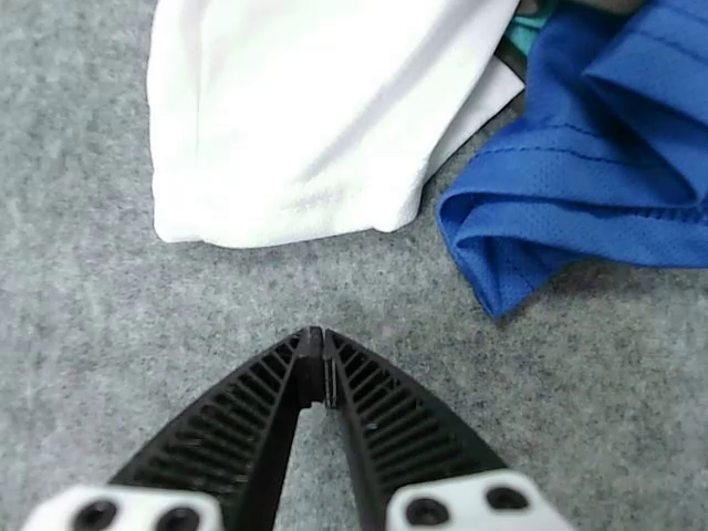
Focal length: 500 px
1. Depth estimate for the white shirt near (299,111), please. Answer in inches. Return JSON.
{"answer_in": 5.2}
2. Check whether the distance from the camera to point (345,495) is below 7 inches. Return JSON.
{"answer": true}
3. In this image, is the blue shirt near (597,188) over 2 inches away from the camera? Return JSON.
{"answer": true}
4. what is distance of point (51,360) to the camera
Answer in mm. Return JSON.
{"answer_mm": 139}
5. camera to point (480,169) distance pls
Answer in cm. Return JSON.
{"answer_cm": 12.4}
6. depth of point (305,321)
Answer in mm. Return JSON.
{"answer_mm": 136}
